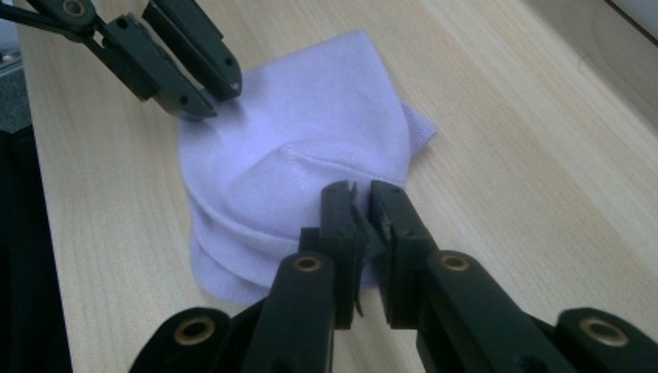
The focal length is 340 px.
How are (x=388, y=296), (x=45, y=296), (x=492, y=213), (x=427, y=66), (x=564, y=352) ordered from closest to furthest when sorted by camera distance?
(x=564, y=352) → (x=388, y=296) → (x=492, y=213) → (x=427, y=66) → (x=45, y=296)

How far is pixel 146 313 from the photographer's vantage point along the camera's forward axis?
12.4 centimetres

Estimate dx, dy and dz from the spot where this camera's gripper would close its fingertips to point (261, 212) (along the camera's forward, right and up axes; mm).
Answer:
(-17, -28, 1)

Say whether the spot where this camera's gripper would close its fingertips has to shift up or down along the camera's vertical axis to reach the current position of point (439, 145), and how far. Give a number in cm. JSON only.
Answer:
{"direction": "up", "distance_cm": 2.5}

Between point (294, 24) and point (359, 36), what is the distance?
0.06 meters

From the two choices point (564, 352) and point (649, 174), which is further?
point (649, 174)

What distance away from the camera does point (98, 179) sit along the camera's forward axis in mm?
144

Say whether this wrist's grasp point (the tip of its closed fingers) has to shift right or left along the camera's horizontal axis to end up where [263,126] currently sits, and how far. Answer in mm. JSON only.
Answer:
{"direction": "left", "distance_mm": 31}

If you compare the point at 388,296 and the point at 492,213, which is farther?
the point at 492,213

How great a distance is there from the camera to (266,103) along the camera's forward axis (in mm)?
118

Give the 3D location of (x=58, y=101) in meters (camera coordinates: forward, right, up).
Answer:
(0.159, -0.128, 0.041)

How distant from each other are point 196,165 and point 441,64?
112mm

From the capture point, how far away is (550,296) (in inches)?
4.50

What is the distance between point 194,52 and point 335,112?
0.06 m

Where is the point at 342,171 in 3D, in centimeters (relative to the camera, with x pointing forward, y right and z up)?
(9.4, 0.4, 0.4)

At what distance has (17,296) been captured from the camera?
0.19 metres

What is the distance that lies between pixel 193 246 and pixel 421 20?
0.14 m

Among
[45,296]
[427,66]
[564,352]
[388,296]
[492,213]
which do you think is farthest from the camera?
[45,296]

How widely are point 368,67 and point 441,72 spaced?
0.05 metres

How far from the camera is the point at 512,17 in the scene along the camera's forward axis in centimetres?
15.4

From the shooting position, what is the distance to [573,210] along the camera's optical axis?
0.12 m

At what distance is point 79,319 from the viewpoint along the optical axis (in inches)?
4.90

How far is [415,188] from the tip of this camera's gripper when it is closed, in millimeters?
32

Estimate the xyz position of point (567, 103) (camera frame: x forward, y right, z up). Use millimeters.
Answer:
(138, 99, 35)

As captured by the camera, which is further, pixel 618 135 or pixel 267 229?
pixel 618 135

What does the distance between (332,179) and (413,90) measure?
7.5cm

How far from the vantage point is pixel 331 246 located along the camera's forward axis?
0.238ft
